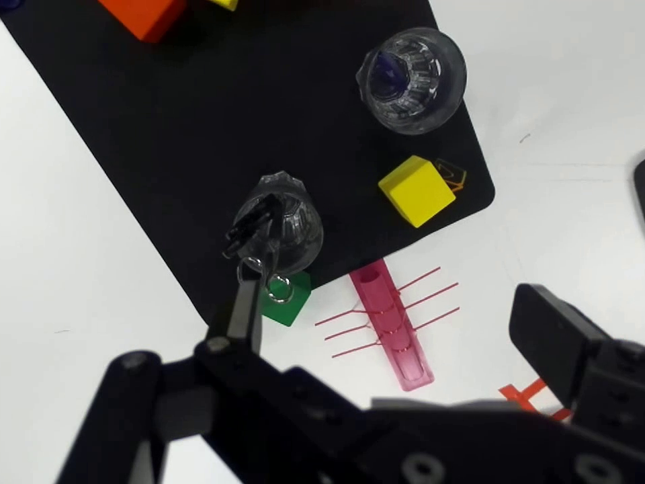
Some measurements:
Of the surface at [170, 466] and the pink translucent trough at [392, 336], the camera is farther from the surface at [170, 466].
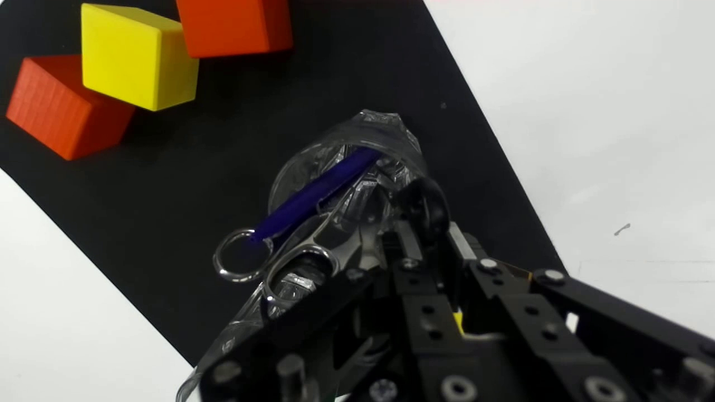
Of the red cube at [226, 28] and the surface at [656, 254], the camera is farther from the surface at [656, 254].
